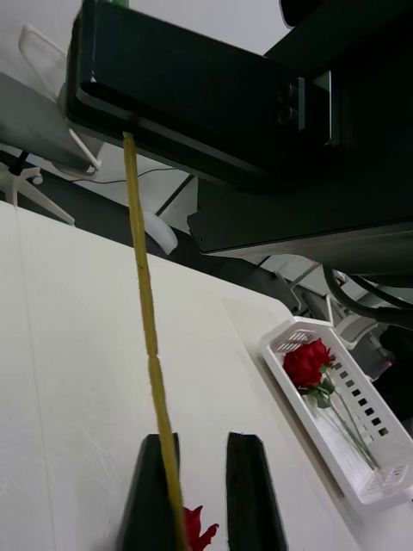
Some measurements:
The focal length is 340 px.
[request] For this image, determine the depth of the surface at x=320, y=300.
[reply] 108.7 inches
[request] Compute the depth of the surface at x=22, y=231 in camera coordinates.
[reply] 19.3 inches
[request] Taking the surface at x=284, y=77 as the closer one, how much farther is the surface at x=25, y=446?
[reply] 8.5 inches
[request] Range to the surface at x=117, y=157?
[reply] 83.5 inches
